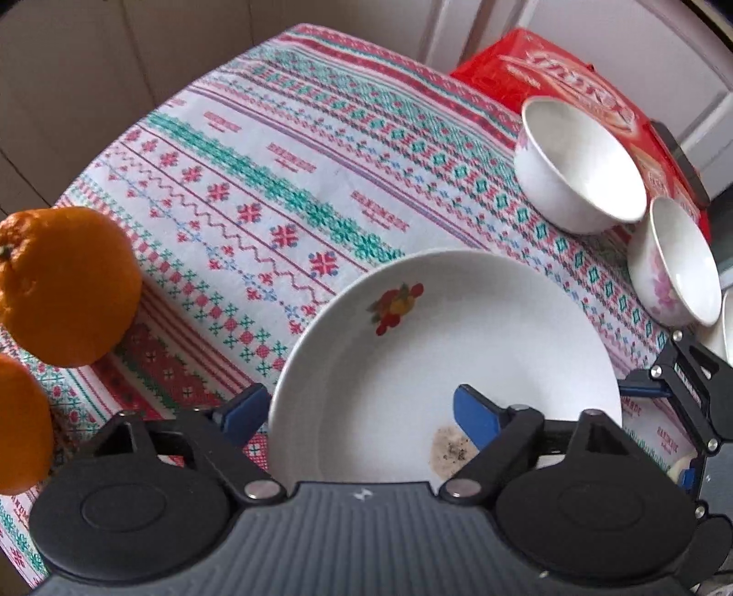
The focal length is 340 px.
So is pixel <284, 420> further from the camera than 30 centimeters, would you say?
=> no
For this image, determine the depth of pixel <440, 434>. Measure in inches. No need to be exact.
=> roughly 6 inches
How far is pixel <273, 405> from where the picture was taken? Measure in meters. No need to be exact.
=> roughly 0.13 meters
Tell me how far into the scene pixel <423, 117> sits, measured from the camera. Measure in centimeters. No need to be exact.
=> roughly 24 centimeters
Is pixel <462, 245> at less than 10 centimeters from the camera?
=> no
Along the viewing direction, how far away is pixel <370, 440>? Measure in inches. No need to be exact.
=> roughly 6 inches
